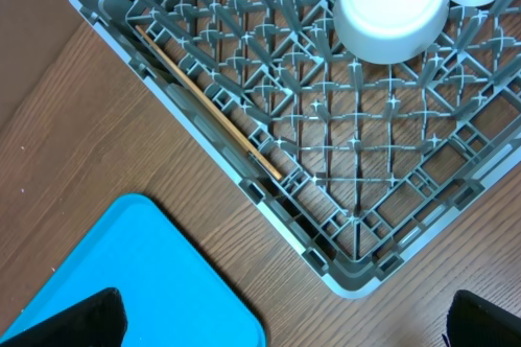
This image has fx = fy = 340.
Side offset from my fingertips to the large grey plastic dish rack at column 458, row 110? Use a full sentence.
The lateral move that lines the hand up with the large grey plastic dish rack is 0.188 m right.
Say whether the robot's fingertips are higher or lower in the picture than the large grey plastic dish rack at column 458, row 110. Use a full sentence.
The robot's fingertips are lower in the picture.
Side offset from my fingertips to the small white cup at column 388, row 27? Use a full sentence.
The lateral move that lines the hand up with the small white cup at column 388, row 27 is 0.095 m right.
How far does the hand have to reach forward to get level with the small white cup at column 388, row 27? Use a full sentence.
The axial distance from the jaws to the small white cup at column 388, row 27 is 0.276 m.
